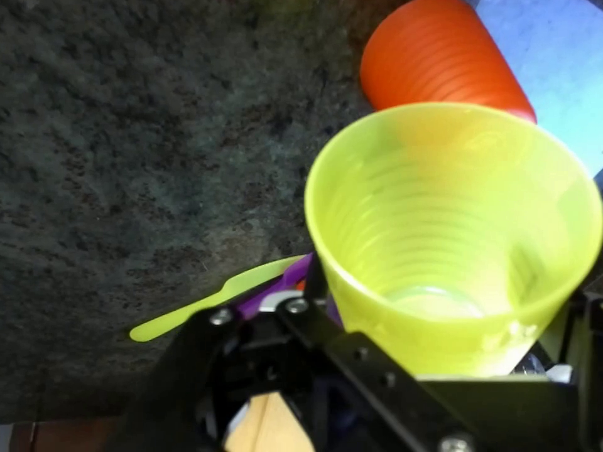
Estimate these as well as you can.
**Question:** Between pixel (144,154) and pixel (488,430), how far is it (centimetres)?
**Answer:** My estimate is 25.5 centimetres.

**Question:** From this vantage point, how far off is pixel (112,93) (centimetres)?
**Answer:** Around 25.3 centimetres.

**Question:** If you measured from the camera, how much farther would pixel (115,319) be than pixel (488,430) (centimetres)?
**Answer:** I'd say 32.9 centimetres.

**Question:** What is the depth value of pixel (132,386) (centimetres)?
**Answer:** It's about 51.0 centimetres away.

